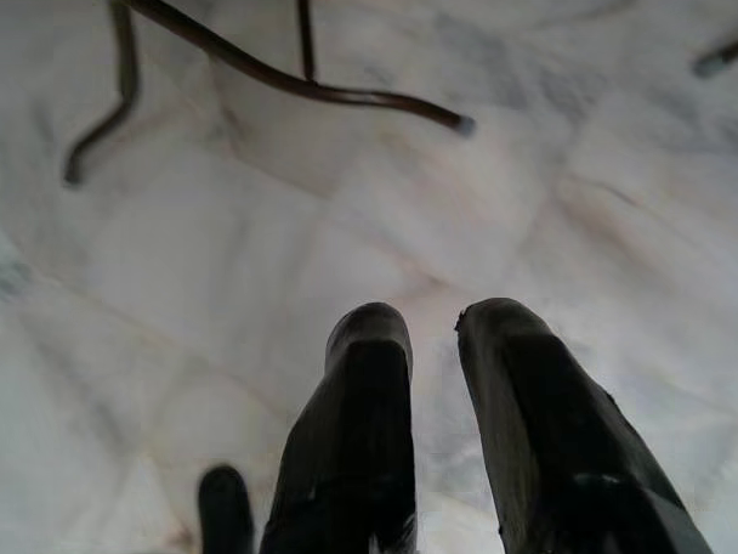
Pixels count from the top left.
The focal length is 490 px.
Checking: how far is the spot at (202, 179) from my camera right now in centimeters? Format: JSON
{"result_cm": 80.2}
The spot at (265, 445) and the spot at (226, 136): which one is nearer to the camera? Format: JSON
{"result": "spot at (265, 445)"}
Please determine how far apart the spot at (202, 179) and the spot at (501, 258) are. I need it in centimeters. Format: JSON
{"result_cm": 49.4}
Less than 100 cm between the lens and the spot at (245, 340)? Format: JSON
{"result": true}
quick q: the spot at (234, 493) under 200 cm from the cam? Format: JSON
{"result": true}
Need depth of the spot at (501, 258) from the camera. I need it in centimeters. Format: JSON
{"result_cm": 67.1}
